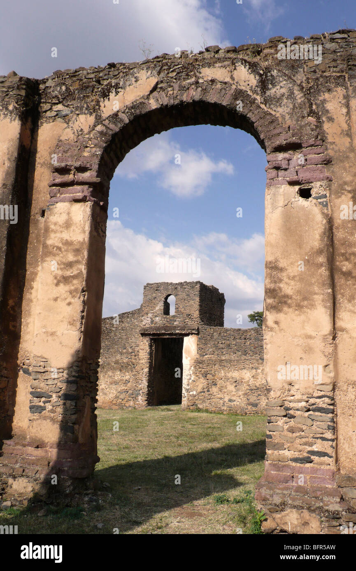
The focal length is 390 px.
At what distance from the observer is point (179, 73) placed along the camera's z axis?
5816 mm

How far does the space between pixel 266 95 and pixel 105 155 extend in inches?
96.9

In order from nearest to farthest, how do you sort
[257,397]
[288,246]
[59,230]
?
[288,246] → [59,230] → [257,397]

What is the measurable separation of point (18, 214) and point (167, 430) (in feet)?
23.6

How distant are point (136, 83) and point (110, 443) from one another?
727 cm

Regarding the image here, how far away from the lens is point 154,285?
18.2 meters

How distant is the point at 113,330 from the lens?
17.6 metres

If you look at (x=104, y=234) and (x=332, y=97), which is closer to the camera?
(x=332, y=97)

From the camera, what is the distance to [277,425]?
4.33m

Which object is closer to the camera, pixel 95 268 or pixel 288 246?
pixel 288 246

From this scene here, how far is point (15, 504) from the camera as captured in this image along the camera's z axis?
4812 mm

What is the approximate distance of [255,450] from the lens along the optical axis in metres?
7.96

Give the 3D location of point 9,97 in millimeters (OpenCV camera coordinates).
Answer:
(-2648, -2949, 6090)

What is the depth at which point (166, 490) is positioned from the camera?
5.41 metres

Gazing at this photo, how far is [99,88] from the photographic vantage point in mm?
6043

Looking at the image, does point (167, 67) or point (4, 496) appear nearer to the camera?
point (4, 496)

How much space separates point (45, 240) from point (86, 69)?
2.88m

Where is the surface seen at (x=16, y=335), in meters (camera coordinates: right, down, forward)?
(-2.36, 0.72, 5.67)

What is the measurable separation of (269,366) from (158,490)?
8.22ft

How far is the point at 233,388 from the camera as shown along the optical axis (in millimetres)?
14711

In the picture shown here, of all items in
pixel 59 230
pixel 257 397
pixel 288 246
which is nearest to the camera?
pixel 288 246

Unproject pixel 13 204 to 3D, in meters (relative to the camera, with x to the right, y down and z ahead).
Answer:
(-2.47, -1.22, 5.84)
